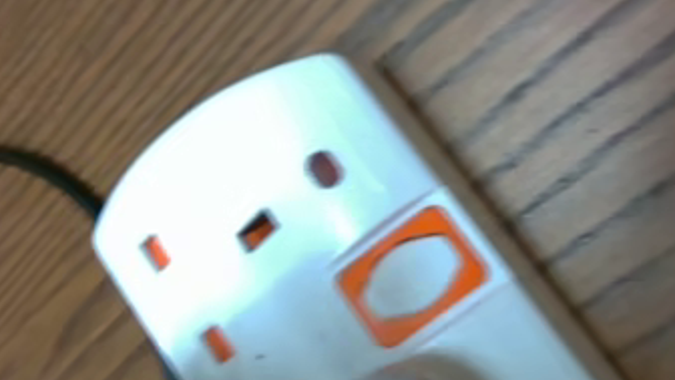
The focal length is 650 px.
The spot at pixel (400, 238) appears at a camera distance of 10.8 centimetres.
Going straight from the spot at pixel (467, 240) to the spot at pixel (547, 183) covers 2.4 centimetres.
The z-distance from the camera to the spot at pixel (467, 240) is 10.7 centimetres.
Straight-line distance, the spot at pixel (105, 306) to the spot at pixel (57, 39): 7.1 centimetres.
The range from the camera to the spot at pixel (310, 115) is 11.3 centimetres.
Depth-wise, the spot at pixel (57, 39) exceeds the spot at pixel (547, 183) by 5.1 centimetres.
Straight-line distance, the spot at pixel (400, 238) to the spot at pixel (310, 115): 2.6 centimetres.
